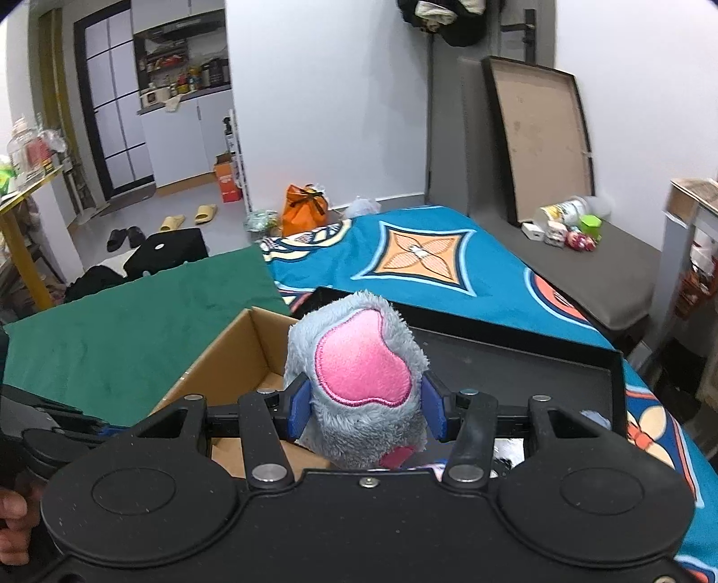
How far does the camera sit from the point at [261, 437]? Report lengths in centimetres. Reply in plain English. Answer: It's about 7.0 centimetres away.
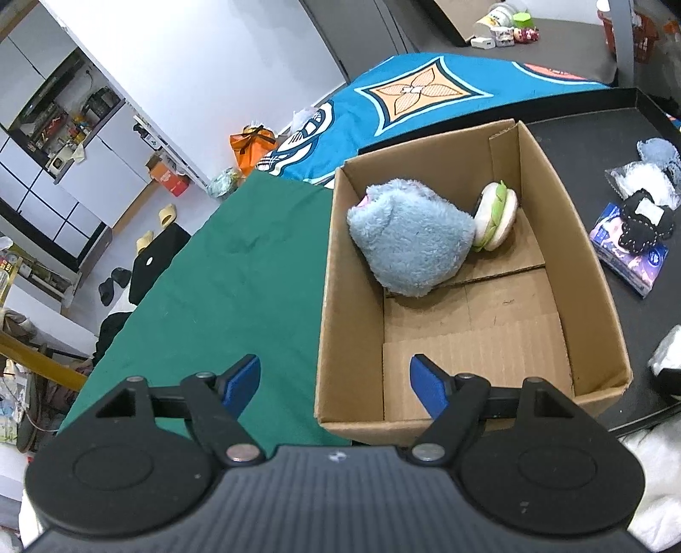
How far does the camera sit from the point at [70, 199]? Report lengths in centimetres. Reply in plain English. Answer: It's about 195.8 centimetres away.
